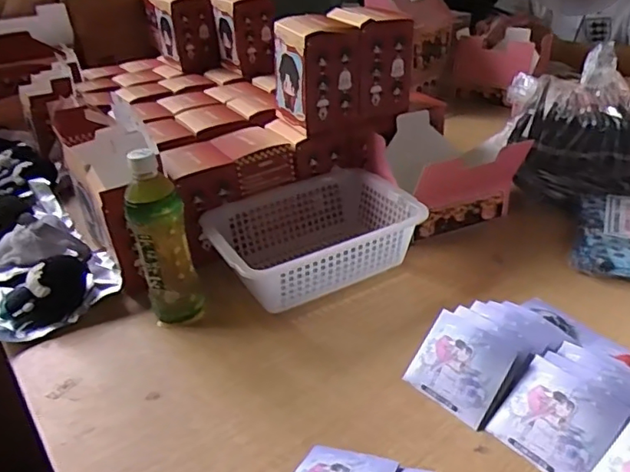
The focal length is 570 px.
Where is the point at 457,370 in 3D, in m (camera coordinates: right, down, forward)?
(0.140, 0.132, 0.557)

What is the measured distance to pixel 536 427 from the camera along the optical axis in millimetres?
504

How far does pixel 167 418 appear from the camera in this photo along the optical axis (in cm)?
57.6

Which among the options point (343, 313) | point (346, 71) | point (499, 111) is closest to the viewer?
point (343, 313)

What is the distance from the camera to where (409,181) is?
2.815ft

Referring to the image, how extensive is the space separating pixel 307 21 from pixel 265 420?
52.6 centimetres

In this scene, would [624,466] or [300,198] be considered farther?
[300,198]

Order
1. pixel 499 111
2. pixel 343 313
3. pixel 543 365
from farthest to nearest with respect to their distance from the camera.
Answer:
pixel 499 111 > pixel 343 313 > pixel 543 365

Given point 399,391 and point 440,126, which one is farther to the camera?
point 440,126

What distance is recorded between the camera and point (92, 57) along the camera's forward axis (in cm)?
146.4

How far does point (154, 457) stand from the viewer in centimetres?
53.7

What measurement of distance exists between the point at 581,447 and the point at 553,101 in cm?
53.7

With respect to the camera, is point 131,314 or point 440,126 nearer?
point 131,314

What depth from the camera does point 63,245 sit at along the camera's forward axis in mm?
832

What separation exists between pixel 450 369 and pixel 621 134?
0.428 metres

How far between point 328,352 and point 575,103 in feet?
1.664

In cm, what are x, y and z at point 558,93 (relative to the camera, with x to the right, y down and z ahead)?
(36.5, -21.4, 85.2)

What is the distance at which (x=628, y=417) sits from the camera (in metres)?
0.476

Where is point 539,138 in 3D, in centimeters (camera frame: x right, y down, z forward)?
(32.2, -14.1, 81.6)

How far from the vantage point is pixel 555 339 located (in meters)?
0.578

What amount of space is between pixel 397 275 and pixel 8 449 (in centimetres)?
72.2

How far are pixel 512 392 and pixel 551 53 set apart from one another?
2.924 feet

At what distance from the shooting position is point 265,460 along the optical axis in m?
0.525
